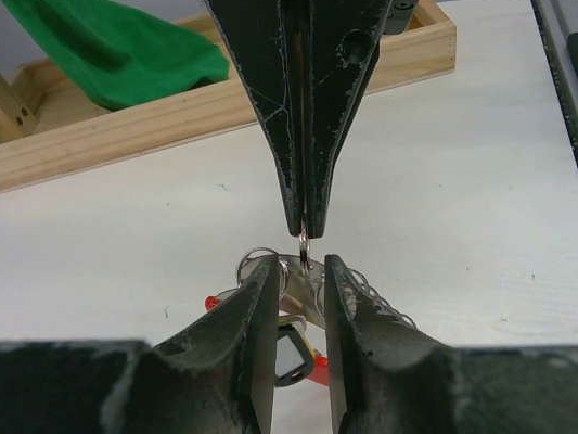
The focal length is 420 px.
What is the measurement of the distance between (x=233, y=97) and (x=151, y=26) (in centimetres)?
23.2

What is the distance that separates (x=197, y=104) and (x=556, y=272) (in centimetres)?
36.2

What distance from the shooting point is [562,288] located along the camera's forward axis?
26.7cm

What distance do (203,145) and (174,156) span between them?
0.034 m

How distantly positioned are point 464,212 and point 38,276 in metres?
0.376

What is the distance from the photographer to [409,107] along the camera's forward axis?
0.429 meters

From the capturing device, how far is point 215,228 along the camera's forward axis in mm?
380

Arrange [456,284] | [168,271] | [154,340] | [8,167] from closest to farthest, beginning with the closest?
[456,284] < [154,340] < [168,271] < [8,167]

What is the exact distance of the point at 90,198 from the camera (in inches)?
17.96

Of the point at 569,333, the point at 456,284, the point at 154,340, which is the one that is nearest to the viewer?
the point at 569,333

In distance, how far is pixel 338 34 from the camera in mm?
100

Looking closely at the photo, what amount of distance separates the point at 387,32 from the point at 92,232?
357mm

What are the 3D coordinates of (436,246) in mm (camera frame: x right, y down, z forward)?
(110, 22, 311)

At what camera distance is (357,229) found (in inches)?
13.37

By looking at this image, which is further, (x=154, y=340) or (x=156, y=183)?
(x=156, y=183)

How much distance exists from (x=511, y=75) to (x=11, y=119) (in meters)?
0.595

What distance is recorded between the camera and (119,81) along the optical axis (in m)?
0.529

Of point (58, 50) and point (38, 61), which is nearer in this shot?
point (58, 50)

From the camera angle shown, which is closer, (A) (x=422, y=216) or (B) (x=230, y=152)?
(A) (x=422, y=216)

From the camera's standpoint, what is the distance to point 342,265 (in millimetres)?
130

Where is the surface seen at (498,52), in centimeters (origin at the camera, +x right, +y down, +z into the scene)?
(23.5, -18.5, 46.0)

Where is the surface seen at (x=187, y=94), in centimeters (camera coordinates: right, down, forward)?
(-10.7, -12.9, 44.7)

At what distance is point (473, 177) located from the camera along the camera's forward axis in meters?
0.347
